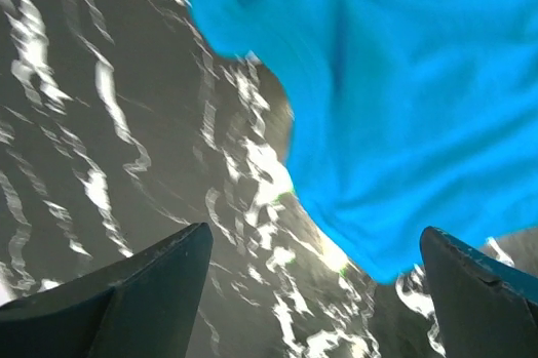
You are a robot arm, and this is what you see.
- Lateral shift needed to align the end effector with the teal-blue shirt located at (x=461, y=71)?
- Right: 7.6 cm
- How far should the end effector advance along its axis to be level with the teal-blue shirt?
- Approximately 10.1 cm
